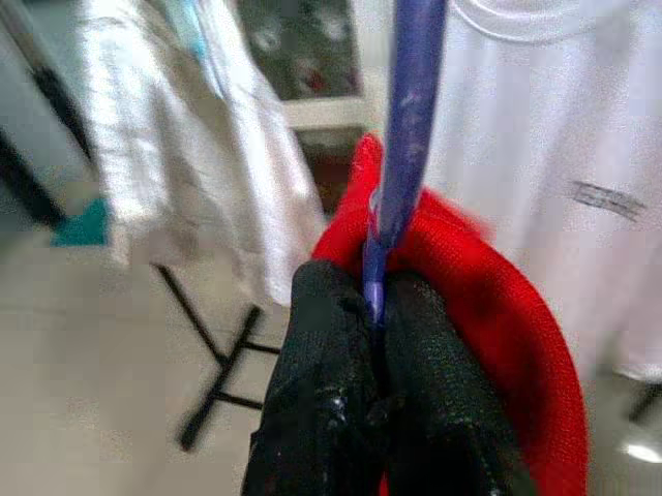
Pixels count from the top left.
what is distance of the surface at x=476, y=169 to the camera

The depth is 39.0 cm.

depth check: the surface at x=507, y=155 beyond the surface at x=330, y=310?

yes

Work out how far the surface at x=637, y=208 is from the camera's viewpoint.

Around 29.5 cm.

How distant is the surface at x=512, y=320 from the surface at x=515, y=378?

Estimated: 1.1 cm.

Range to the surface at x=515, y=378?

It's roughly 7.7 cm from the lens.

